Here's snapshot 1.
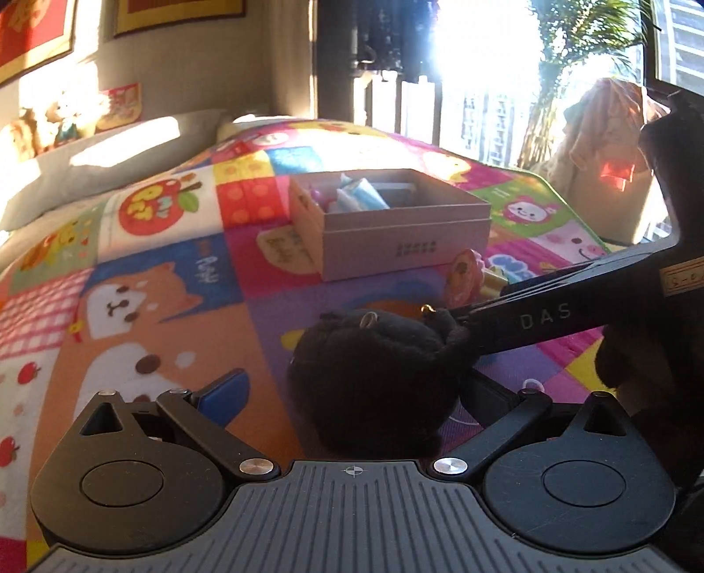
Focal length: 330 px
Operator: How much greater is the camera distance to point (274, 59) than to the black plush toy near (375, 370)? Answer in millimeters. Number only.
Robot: 1038
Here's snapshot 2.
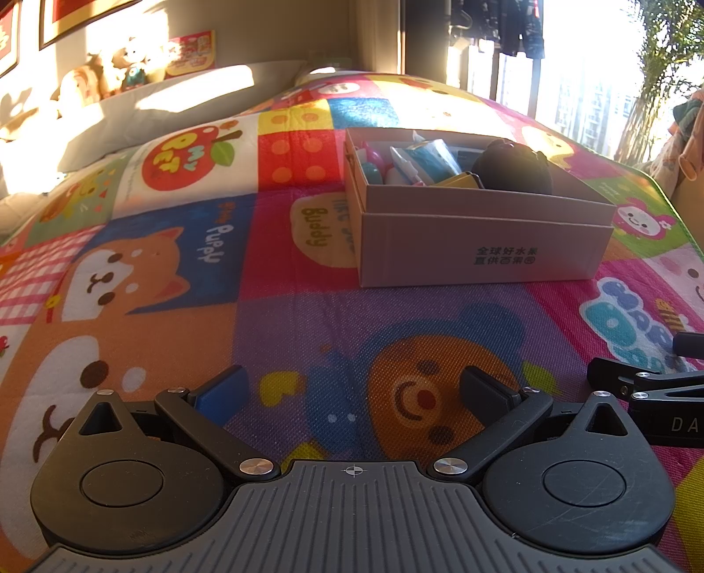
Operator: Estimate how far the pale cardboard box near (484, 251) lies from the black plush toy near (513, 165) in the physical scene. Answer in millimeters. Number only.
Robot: 81
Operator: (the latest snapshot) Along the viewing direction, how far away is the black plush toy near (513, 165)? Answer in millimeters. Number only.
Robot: 217
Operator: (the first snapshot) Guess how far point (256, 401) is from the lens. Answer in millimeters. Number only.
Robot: 197
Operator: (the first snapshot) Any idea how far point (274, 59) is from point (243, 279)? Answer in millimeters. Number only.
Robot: 1327
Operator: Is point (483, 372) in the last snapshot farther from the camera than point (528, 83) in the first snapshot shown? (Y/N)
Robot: N
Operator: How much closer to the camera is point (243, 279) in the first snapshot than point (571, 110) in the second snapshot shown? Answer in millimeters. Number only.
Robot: 1727
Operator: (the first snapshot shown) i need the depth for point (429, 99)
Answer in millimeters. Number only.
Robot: 2866
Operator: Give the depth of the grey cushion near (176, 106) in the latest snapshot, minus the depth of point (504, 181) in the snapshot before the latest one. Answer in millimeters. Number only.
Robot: 449
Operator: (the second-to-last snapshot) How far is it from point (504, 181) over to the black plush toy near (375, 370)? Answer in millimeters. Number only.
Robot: 660
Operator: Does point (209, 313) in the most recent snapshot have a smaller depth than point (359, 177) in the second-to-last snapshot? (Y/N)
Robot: Y
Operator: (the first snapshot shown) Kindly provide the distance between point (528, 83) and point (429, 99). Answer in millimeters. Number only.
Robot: 1344
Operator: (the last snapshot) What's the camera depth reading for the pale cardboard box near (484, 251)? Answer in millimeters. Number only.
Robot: 201
